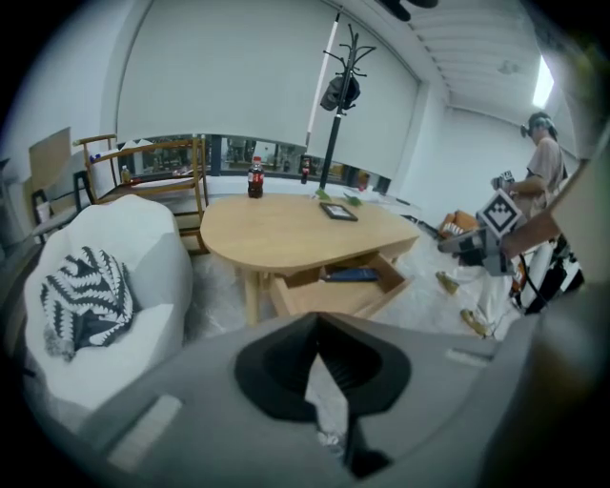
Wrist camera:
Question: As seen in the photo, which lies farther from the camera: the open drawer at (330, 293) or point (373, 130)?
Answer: point (373, 130)

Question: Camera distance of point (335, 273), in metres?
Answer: 0.370

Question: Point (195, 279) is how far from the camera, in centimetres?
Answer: 62.4

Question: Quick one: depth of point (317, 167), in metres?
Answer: 1.631

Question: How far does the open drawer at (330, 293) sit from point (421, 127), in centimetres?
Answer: 270.2

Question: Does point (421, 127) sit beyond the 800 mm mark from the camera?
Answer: yes

